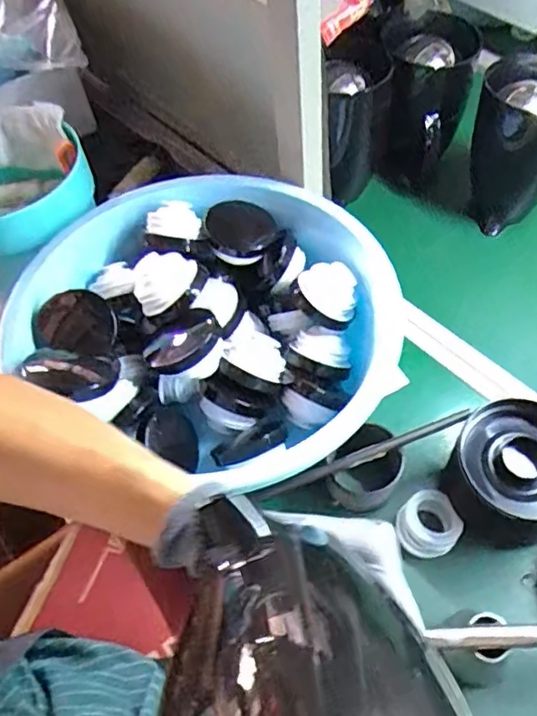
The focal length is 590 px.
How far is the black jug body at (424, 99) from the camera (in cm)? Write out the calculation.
Edge pixels: (427, 11), (423, 182)
Physical size: about 24.0 cm
Size in pixels = sqrt((427 - 423)^2 + (182 - 11)^2) = 171 px
Depth = focal length * physical size / size in pixels = 590 * 24.0 / 171 = 82.8 cm
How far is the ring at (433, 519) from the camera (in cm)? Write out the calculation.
Edge pixels: (428, 488), (428, 559)
Physical size: about 6.9 cm
Size in pixels = 559 - 488 = 71 px
Depth = focal length * physical size / size in pixels = 590 * 6.9 / 71 = 57.3 cm
